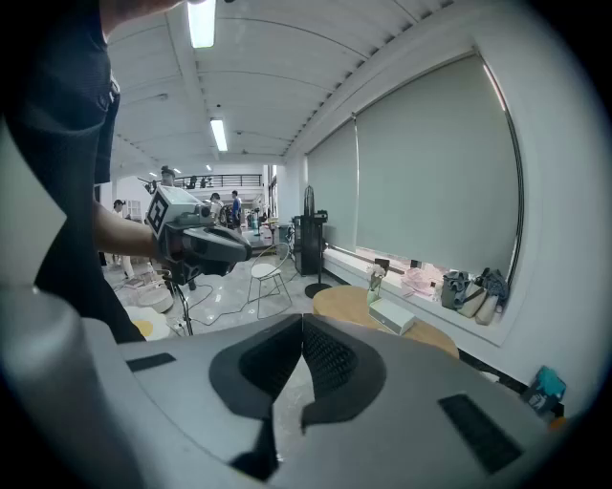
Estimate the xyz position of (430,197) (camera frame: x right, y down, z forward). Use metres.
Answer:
(1.188, -0.429, 1.078)

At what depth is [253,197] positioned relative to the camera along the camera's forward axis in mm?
4586

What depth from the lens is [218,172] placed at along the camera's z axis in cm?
412.5

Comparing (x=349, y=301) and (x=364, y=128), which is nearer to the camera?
(x=349, y=301)

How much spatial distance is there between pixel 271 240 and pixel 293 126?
3.021 meters

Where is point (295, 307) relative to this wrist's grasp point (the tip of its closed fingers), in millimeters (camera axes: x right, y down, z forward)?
(-114, 731, 1557)

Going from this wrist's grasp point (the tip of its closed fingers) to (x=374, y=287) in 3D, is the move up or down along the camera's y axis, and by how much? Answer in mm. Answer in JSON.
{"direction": "down", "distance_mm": 246}

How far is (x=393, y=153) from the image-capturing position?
1.341 m

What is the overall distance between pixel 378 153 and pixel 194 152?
4.121 meters

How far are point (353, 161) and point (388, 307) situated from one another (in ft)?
6.513

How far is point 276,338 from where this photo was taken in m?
0.074

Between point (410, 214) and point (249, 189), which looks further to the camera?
point (249, 189)

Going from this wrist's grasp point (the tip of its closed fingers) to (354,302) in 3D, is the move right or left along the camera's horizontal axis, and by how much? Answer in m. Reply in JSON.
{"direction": "right", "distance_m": 0.370}

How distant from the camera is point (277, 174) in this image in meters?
4.379

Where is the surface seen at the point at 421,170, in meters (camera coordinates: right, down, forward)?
(1.143, -0.711, 1.108)

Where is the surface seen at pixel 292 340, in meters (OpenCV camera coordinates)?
(-0.009, 0.068, 0.089)

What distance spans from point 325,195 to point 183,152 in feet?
12.103

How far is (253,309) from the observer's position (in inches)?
62.16

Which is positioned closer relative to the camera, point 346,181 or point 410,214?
point 410,214

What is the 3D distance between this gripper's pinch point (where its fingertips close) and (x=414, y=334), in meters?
0.908

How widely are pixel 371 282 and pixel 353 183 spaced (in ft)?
5.256

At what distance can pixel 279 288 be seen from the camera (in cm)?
207.7

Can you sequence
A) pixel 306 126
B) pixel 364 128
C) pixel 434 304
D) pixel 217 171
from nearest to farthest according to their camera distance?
pixel 434 304, pixel 364 128, pixel 306 126, pixel 217 171

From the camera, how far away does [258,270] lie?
1.586m

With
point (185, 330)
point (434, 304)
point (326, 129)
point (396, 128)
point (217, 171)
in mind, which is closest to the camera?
point (434, 304)

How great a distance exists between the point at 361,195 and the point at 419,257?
1092mm

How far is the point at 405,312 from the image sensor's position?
2.292ft
